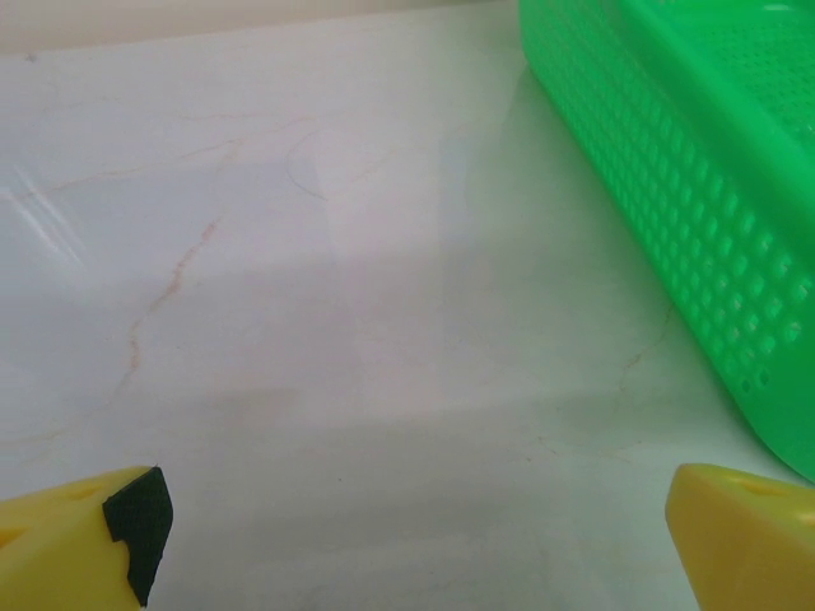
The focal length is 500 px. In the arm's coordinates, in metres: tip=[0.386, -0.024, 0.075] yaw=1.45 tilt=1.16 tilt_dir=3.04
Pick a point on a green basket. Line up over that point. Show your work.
Green basket: at (688, 191)
Going straight down, the gripper lands at: (425, 571)
Gap right in the picture ≈ 0.085 m
Gap up in the picture ≈ 0.092 m
Picture right, in the arm's axes = (cos(yaw), sin(yaw)) = (cos(1.45), sin(1.45)) = (0.121, 0.993)
Picture up, in the arm's axes = (-sin(yaw), cos(yaw)) = (-0.993, 0.121)
Move = gap right × picture right + gap up × picture up = 0.085 × (0.121, 0.993) + 0.092 × (-0.993, 0.121) = (-0.081, 0.096) m
Target = tip + move = (0.386, -0.024) + (-0.081, 0.096) = (0.305, 0.072) m
Length of the move = √((-0.081)² + 0.096²) = 0.126 m
Lined up already (within 0.02 m)? 0.126 ≥ 0.02, so no
